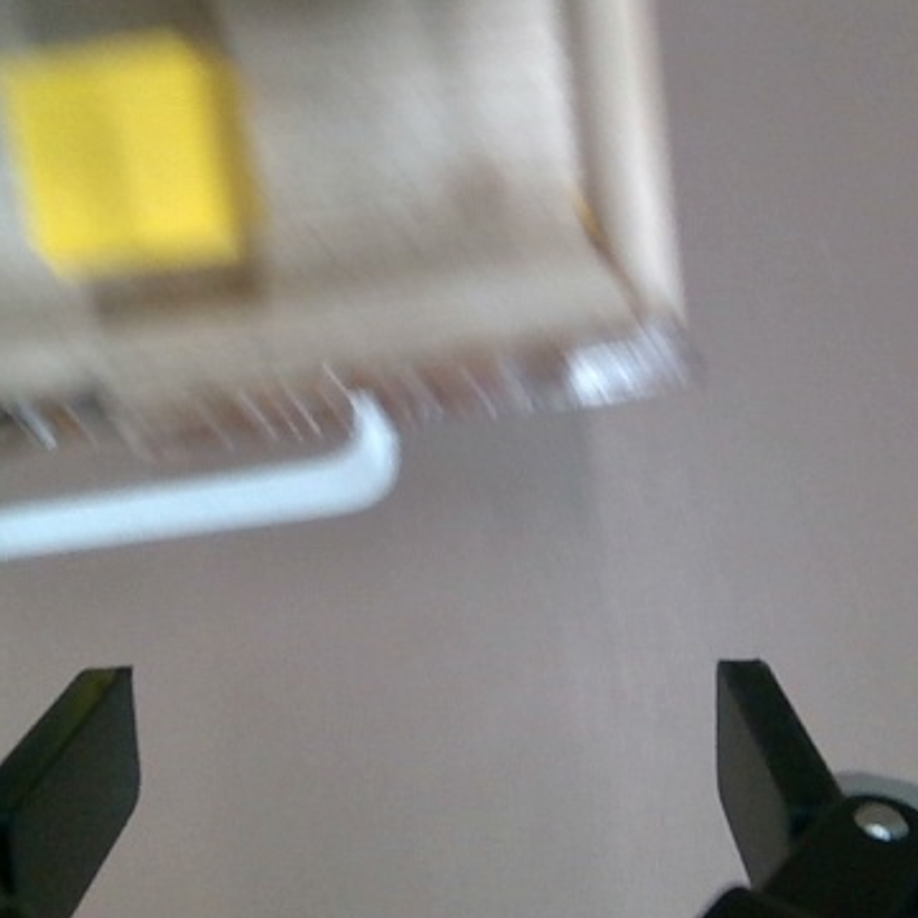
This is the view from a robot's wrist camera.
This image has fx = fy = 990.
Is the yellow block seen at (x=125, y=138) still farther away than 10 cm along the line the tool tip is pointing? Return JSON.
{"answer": false}
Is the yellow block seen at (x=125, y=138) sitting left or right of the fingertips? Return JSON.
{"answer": "left"}
